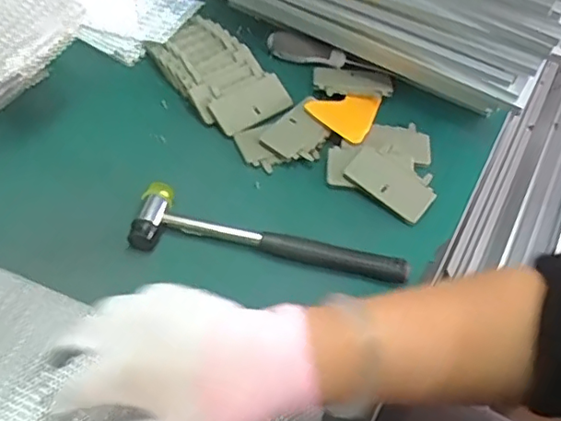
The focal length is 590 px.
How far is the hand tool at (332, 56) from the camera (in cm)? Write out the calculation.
Opposite edges: (266, 42), (389, 73)
Actual size across the line of sight ≈ 14.1 cm
Size in pixels = √((389 − 266)² + (73 − 42)²) = 127 px
Depth = focal length × actual size / size in pixels = 590 × 14.1 / 127 = 65.5 cm
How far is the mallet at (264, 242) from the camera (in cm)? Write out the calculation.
Opposite edges: (140, 198), (404, 283)
Actual size across the line of sight ≈ 24.3 cm
Size in pixels = √((404 − 140)² + (283 − 198)²) = 277 px
Depth = focal length × actual size / size in pixels = 590 × 24.3 / 277 = 51.8 cm
